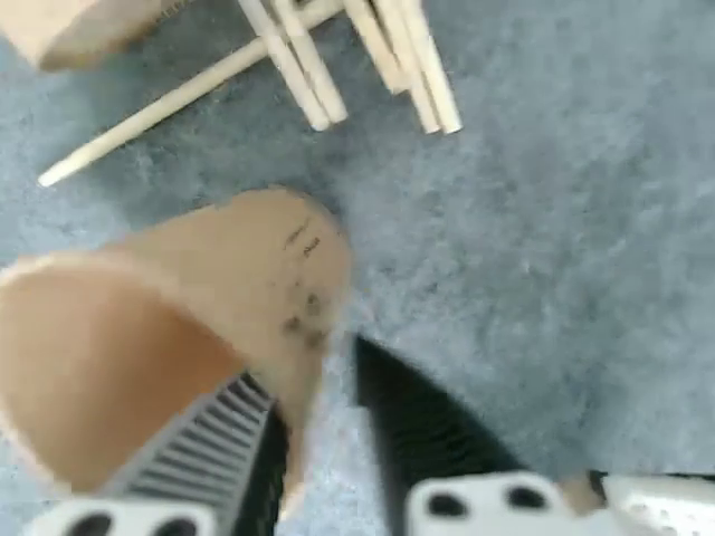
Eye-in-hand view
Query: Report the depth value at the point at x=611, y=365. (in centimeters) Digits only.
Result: 18.3
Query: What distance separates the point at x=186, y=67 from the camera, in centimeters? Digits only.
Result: 15.3
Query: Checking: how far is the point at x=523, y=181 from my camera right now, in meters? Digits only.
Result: 0.161
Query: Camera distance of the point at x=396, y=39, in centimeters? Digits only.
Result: 14.2
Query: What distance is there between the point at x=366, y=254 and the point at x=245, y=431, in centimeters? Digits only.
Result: 8.9
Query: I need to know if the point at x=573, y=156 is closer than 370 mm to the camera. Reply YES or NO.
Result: YES
